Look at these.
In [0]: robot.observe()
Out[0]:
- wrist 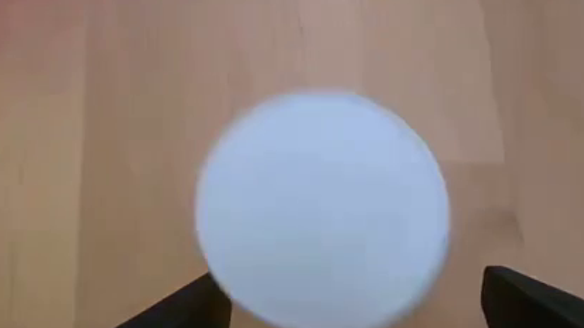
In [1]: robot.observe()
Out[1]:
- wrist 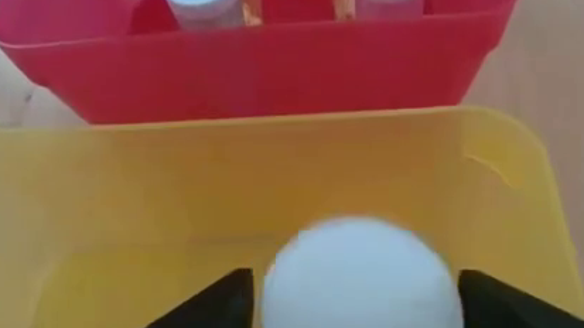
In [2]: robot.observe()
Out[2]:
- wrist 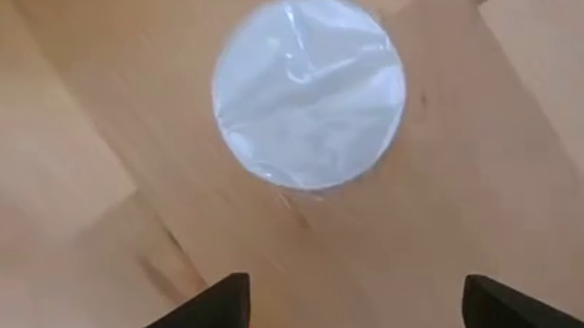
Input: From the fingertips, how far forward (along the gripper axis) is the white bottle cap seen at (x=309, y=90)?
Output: 6.7 centimetres
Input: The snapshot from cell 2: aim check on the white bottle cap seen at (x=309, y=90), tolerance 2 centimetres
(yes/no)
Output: no
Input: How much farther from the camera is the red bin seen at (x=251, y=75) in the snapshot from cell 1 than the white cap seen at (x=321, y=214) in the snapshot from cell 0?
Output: 8.4 centimetres
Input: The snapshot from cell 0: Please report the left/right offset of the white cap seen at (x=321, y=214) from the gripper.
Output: 1.0 centimetres left
